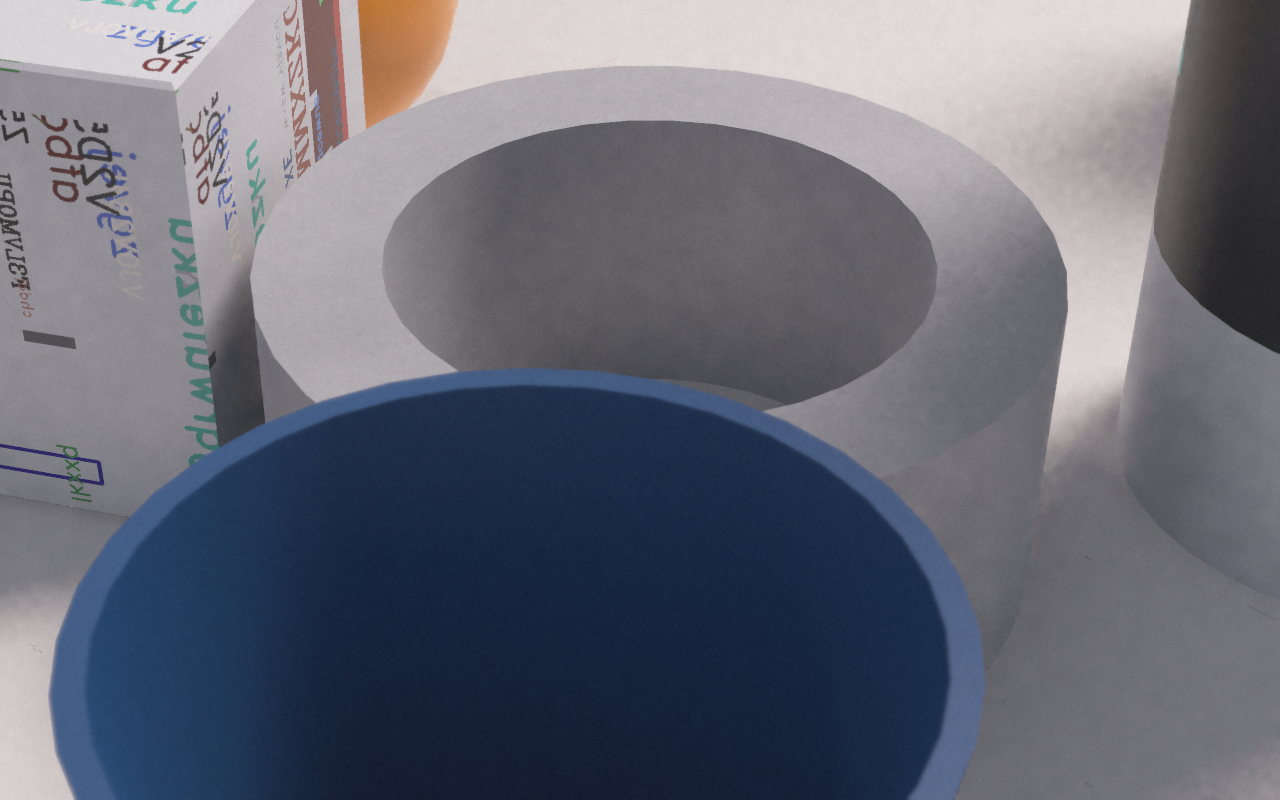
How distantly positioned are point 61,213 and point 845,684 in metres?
0.139

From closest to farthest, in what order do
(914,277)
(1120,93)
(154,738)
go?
1. (154,738)
2. (914,277)
3. (1120,93)

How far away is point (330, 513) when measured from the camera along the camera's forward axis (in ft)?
0.745

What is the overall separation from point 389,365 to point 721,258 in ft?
0.266

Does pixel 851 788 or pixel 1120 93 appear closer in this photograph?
pixel 851 788

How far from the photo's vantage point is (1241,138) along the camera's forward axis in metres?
0.294

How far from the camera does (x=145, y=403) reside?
31.8 cm

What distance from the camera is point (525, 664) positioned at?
9.58 inches

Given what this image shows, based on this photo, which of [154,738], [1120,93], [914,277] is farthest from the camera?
[1120,93]

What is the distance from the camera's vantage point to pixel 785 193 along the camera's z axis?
33.7 centimetres

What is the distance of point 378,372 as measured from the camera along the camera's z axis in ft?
0.925

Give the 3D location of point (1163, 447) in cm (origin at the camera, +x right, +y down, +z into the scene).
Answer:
(7.8, 0.7, 32.9)

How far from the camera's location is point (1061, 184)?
41.7 cm

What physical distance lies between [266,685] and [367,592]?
0.014 meters

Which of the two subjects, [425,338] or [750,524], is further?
[425,338]

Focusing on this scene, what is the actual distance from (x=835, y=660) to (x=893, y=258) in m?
0.114

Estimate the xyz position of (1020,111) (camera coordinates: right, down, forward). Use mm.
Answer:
(75, -57, 439)

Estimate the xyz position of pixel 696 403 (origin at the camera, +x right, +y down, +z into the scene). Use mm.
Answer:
(6, 0, 226)

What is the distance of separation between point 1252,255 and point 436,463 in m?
0.127

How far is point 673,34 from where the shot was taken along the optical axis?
46.4cm

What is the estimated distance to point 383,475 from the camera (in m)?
0.229

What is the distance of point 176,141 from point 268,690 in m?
0.092
